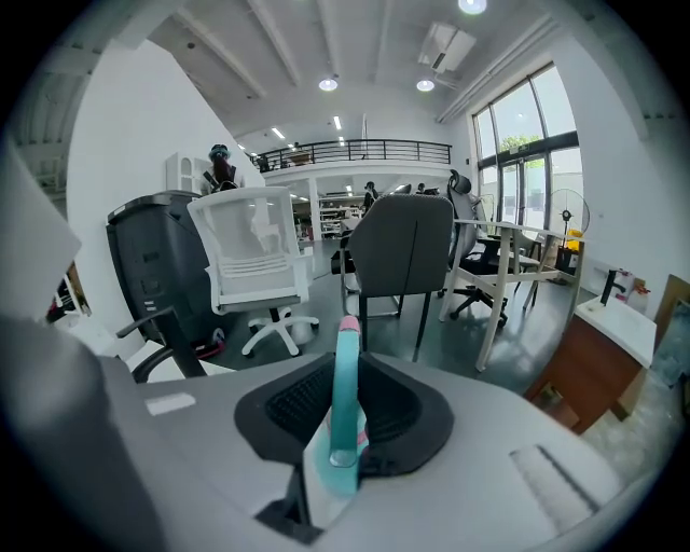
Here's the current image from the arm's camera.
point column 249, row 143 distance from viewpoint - 424 centimetres
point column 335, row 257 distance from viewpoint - 130 centimetres
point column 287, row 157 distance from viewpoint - 469 centimetres
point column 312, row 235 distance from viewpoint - 525 centimetres
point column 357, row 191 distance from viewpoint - 531 centimetres
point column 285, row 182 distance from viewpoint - 499 centimetres
